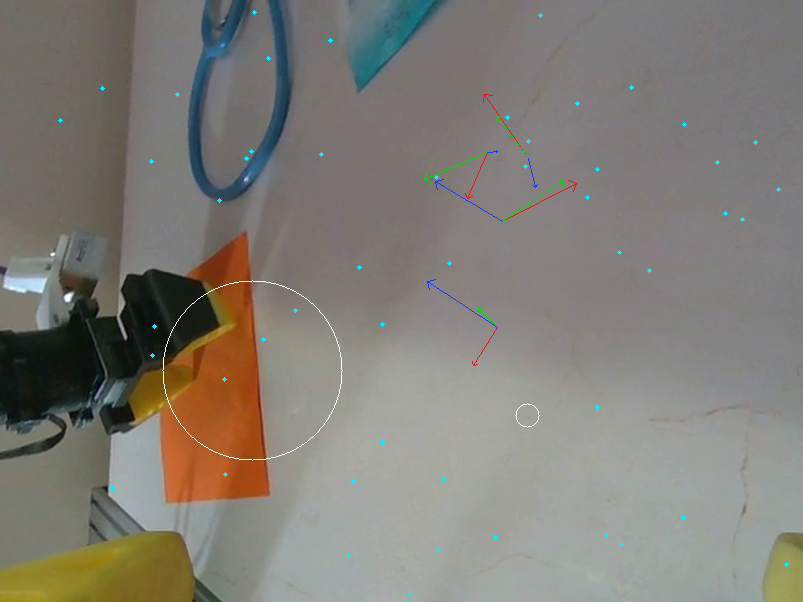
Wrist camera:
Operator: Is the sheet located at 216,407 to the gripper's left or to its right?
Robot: left
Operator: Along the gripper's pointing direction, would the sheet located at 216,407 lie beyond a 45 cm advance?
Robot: nope
